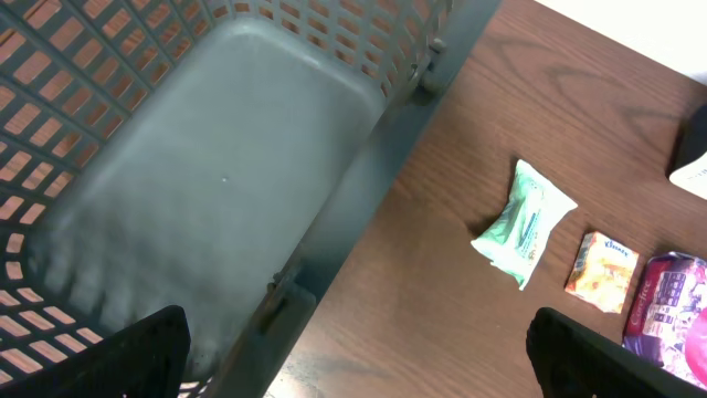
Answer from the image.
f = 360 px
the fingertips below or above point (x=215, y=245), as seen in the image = below
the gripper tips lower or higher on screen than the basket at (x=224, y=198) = lower
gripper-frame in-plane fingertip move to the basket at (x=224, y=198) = left by 5.4 inches / down by 3.7 inches
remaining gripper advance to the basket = 10.6 inches
